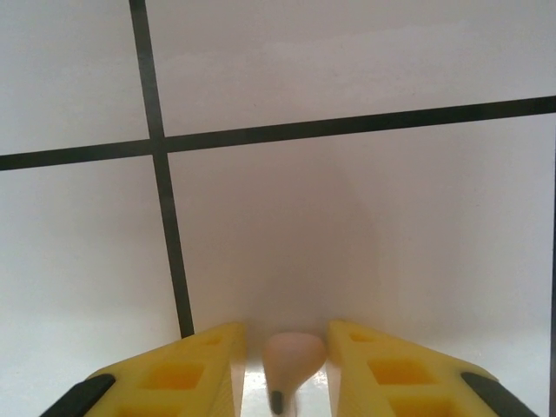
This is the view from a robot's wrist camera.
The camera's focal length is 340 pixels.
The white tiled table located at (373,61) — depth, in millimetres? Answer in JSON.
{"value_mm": 82}
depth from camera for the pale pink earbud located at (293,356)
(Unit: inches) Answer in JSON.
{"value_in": 4}
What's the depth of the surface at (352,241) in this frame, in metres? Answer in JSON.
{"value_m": 0.09}
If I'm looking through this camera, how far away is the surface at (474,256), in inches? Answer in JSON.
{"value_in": 3}
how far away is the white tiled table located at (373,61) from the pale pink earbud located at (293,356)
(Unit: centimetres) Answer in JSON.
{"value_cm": 8}
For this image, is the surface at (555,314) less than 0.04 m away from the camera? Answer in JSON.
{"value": false}
